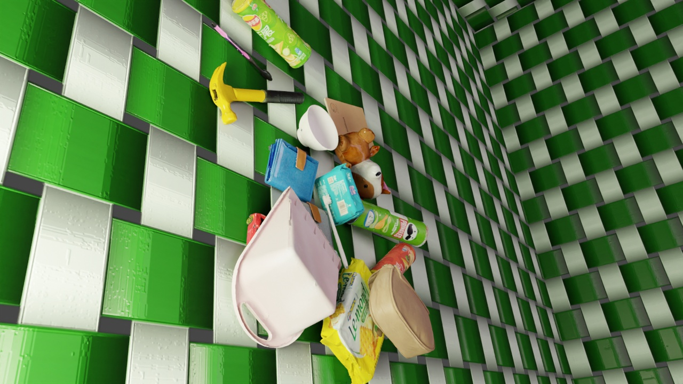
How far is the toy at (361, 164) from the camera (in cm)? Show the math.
Endpoints: (351, 131), (373, 199)
Physical span ≈ 18.6 cm
Span in the image = √((373 - 351)² + (199 - 131)²) = 71 px
Focal length ≈ 490 px
Distance = focal length · physical span / span in the image = 490 · 18.6 / 71 = 128.4 cm
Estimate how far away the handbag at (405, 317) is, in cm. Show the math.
Endpoints: (372, 272), (429, 352)
Physical span ≈ 21.4 cm
Span in the image = √((429 - 372)² + (352 - 272)²) = 98 px
Distance = focal length · physical span / span in the image = 490 · 21.4 / 98 = 107.0 cm
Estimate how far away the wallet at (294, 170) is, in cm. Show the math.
Endpoints: (268, 158), (314, 180)
Physical span ≈ 11.3 cm
Span in the image = √((314 - 268)² + (180 - 158)²) = 51 px
Distance = focal length · physical span / span in the image = 490 · 11.3 / 51 = 108.6 cm
